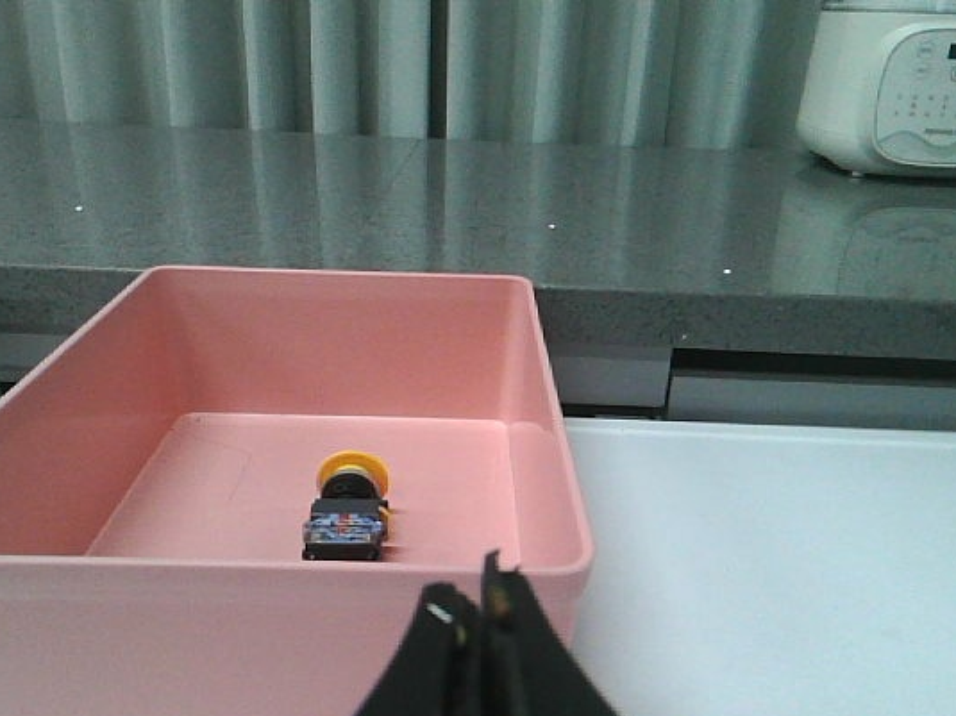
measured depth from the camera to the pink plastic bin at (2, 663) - 12 in
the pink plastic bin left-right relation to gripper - Left
